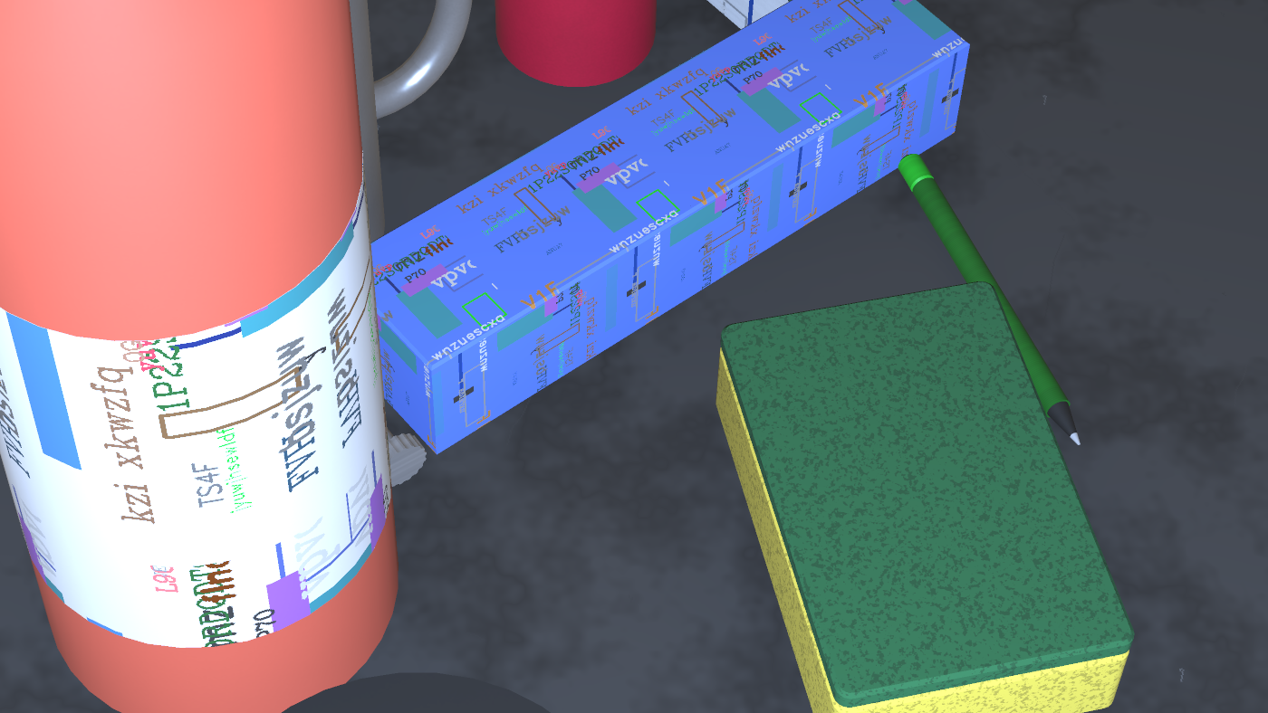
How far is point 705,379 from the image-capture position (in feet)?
2.339

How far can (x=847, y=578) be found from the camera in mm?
637

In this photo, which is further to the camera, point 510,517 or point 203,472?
point 510,517

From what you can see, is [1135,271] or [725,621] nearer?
[725,621]

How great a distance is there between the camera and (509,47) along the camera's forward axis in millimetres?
777

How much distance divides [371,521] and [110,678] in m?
0.075

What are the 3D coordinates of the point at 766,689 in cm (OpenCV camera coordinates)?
(3.3, 8.2, 65.5)

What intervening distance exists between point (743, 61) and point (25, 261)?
0.276 meters

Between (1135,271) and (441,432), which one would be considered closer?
(441,432)

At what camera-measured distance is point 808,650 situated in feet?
2.106

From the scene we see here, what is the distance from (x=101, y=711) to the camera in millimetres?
647

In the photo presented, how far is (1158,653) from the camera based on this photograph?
26.15 inches

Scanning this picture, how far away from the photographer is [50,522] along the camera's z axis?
0.589m

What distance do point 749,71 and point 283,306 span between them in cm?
23.3

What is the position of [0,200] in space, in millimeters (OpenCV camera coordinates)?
(-117, -29, 494)

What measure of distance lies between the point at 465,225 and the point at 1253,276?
221mm

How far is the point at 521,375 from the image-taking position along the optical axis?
697mm

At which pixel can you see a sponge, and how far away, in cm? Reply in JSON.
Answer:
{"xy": [918, 510], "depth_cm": 64.9}
